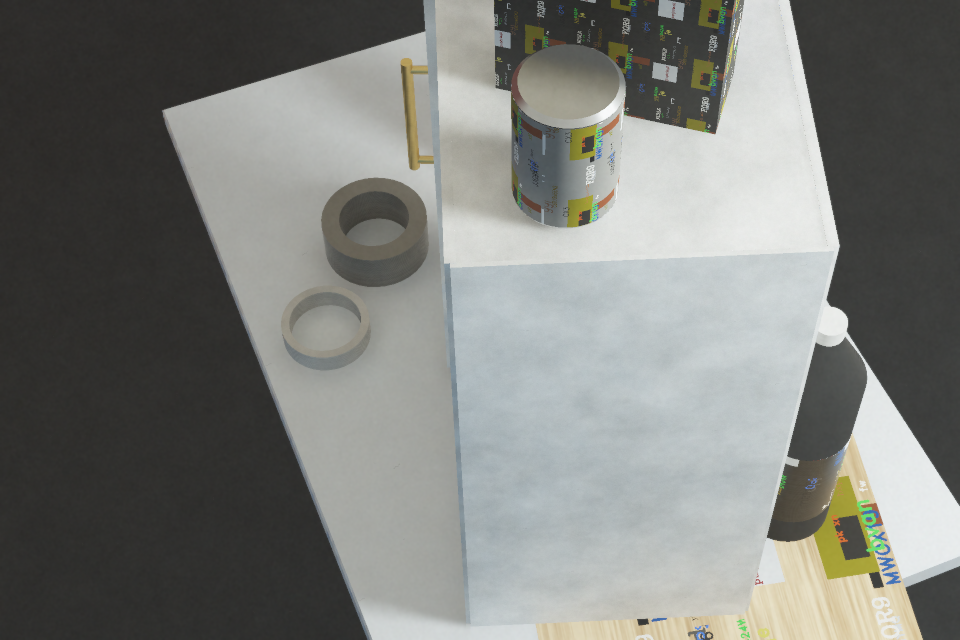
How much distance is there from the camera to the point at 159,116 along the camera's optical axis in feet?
9.445

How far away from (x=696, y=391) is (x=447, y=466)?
0.477m

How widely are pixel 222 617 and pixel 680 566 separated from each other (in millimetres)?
999

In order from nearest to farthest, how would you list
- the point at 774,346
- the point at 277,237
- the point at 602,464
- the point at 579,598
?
the point at 774,346 → the point at 602,464 → the point at 579,598 → the point at 277,237

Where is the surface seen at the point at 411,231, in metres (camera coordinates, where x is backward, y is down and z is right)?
(-1.819, -0.095, -0.074)

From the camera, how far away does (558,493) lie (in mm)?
1400

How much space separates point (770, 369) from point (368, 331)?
621 mm

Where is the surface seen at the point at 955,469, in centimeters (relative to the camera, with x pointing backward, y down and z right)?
(-245.0, 21.7, 68.9)

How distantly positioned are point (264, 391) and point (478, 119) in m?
1.396

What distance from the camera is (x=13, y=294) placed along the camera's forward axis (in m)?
2.667

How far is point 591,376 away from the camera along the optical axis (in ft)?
4.127

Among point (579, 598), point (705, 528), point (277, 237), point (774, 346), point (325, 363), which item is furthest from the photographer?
point (277, 237)

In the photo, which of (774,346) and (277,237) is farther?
(277,237)

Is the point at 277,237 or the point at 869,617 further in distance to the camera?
the point at 277,237

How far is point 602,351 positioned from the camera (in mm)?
1231

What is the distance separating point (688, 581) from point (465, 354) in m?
0.431

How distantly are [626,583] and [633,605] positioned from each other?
0.047 meters

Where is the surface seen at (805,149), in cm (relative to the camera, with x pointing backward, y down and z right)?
(-119.6, -12.1, 23.0)

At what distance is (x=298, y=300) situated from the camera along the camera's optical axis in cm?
179.9

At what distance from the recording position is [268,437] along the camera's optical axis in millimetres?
2505

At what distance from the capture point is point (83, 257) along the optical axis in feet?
8.881

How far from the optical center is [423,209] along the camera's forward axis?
183.6 centimetres

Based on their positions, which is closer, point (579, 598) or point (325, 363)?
point (579, 598)
